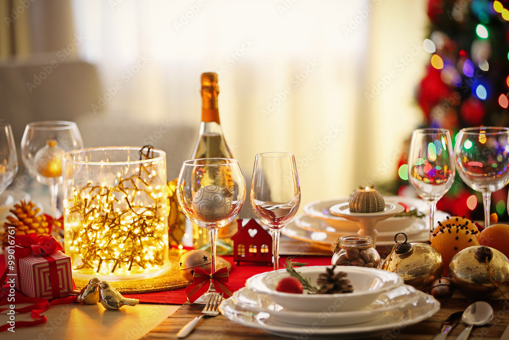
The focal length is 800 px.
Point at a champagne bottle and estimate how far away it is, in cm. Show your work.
Pixel: (212, 150)
Edges: (207, 72), (217, 253)
Size in pixels = sqrt((217 - 207)^2 + (253 - 72)^2) = 181 px
Actual size: about 30.2 cm
Depth = focal length * actual size / size in pixels = 800 * 30.2 / 181 = 133.5 cm
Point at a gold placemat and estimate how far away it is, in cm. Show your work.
Pixel: (157, 281)
Edges: (77, 289), (230, 263)
Size in pixels = sqrt((230 - 77)^2 + (289 - 263)^2) = 155 px
Actual size: about 22.5 cm
Depth = focal length * actual size / size in pixels = 800 * 22.5 / 155 = 116.1 cm
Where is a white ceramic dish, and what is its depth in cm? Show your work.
Pixel: (329, 313)
Edges: (234, 303), (416, 299)
Size in pixels = sqrt((416 - 234)^2 + (303 - 299)^2) = 182 px
Actual size: about 21.1 cm
Depth = focal length * actual size / size in pixels = 800 * 21.1 / 182 = 92.7 cm
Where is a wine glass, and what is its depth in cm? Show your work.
Pixel: (211, 198)
Edges: (204, 304), (212, 158)
Size in pixels = sqrt((212 - 204)^2 + (304 - 158)^2) = 146 px
Actual size: about 19.6 cm
Depth = focal length * actual size / size in pixels = 800 * 19.6 / 146 = 107.4 cm
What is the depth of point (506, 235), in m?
1.129
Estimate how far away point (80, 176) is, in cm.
117.9
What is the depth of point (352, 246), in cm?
109.0
